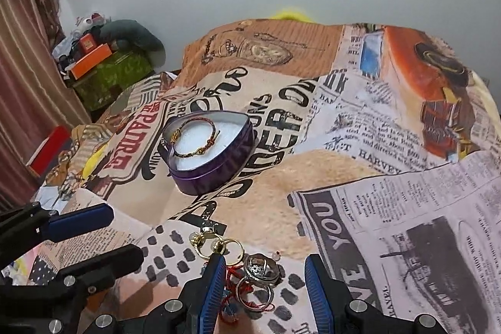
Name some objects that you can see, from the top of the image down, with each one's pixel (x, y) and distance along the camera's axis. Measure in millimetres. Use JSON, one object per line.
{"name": "orange box", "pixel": [92, 58], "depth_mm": 964}
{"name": "green box", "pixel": [98, 88], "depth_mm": 1156}
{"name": "purple heart-shaped box", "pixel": [207, 178], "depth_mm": 220}
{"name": "gold ring", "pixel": [197, 239], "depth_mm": 162}
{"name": "gold ring", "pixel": [218, 246], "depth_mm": 158}
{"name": "silver ring", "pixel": [261, 271], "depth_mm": 142}

